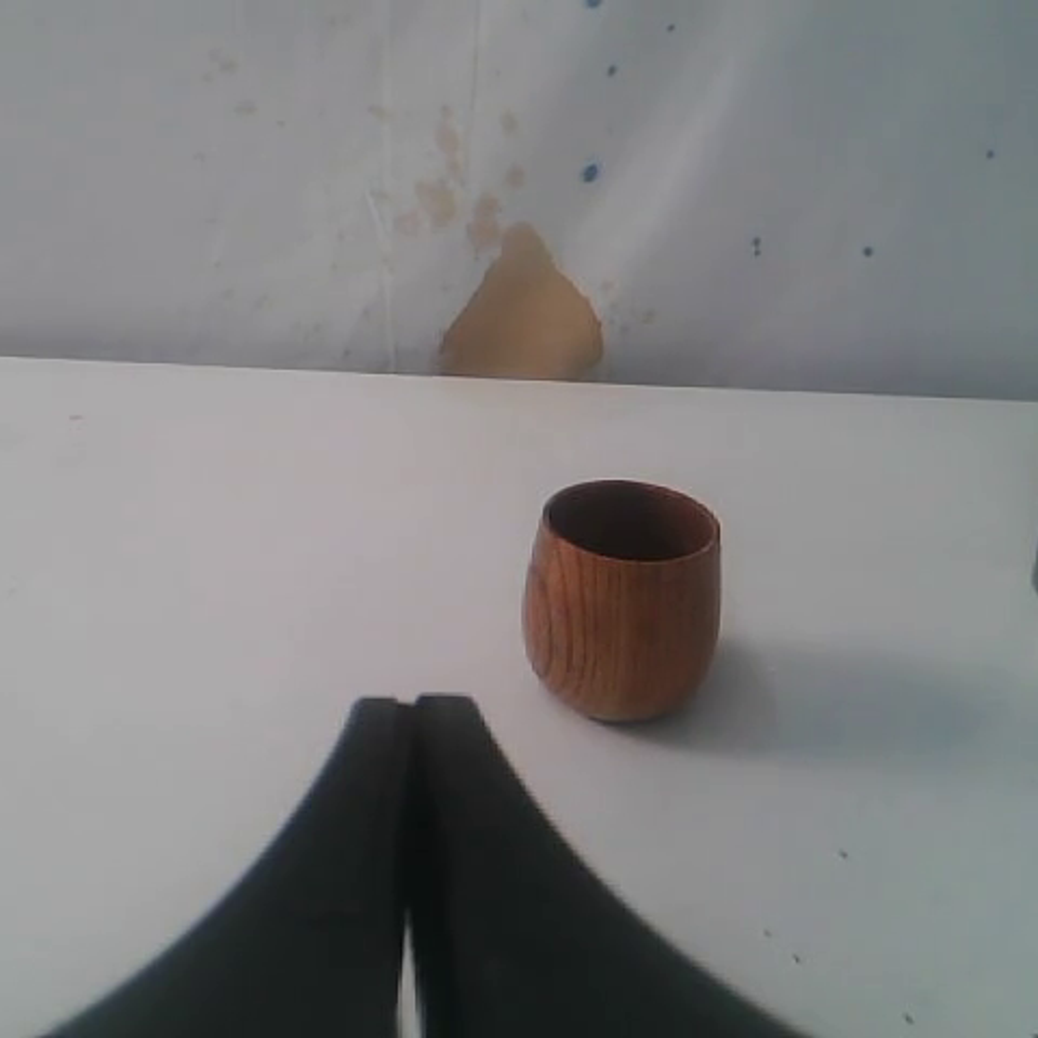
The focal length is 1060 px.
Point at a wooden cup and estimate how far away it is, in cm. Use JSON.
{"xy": [621, 595], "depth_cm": 38.1}
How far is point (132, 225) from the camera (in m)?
0.74
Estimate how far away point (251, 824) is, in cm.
36.5
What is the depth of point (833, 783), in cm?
38.6
